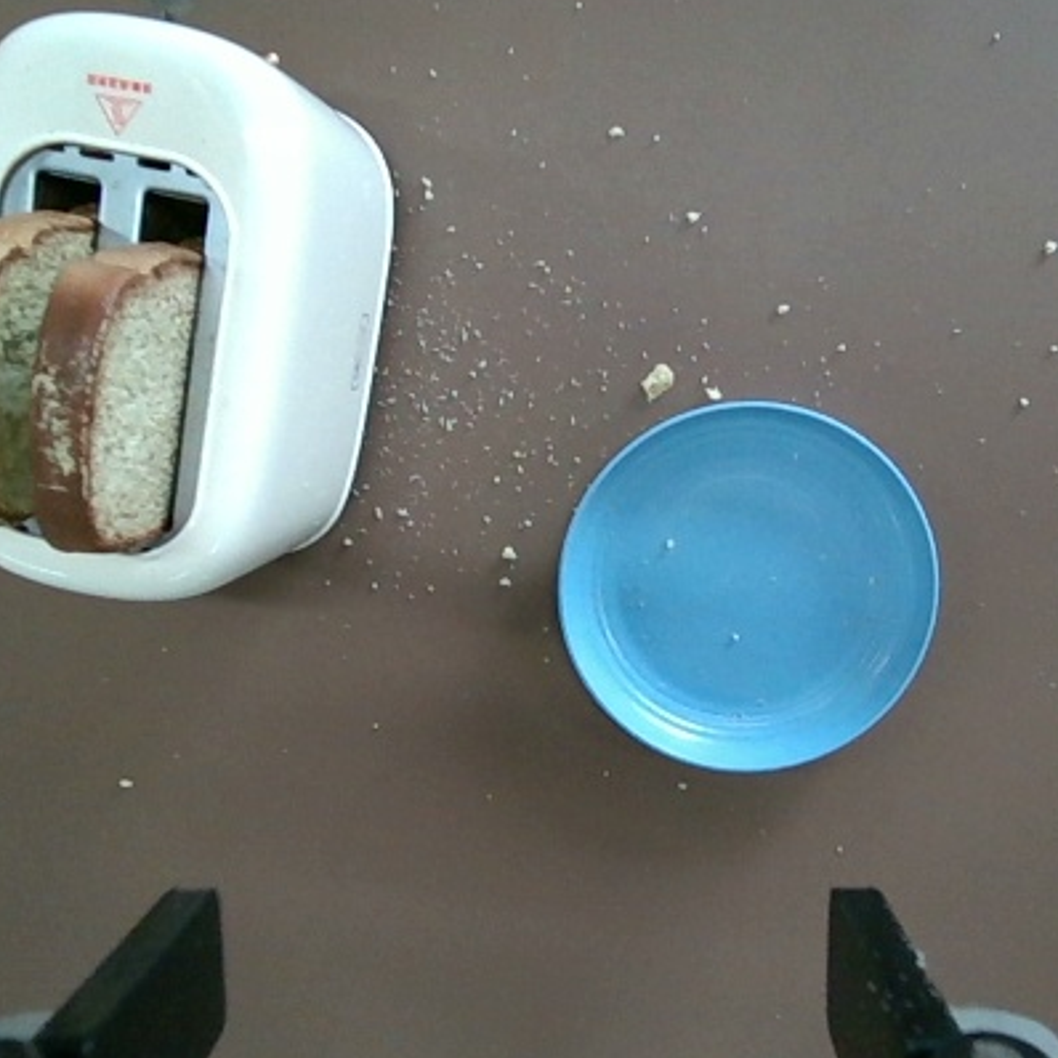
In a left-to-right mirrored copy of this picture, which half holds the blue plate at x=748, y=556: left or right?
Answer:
Left.
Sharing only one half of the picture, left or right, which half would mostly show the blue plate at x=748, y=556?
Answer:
Right.
